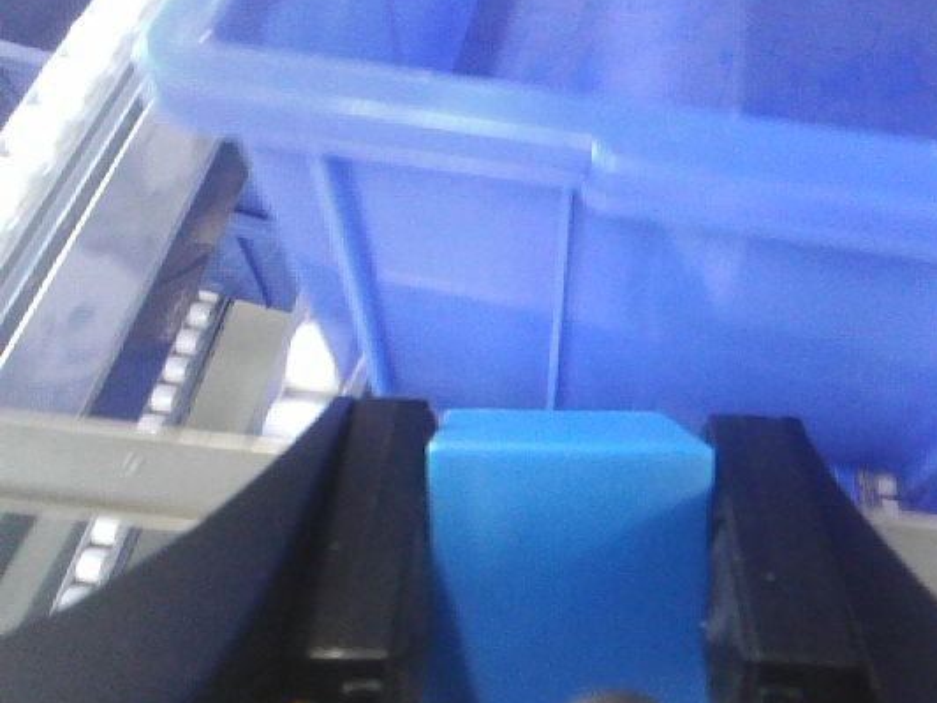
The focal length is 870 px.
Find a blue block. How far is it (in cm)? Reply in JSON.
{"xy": [568, 536], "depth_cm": 10.5}
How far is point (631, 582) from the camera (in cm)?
10.7
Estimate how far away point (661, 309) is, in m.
0.27
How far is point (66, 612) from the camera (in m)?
0.07
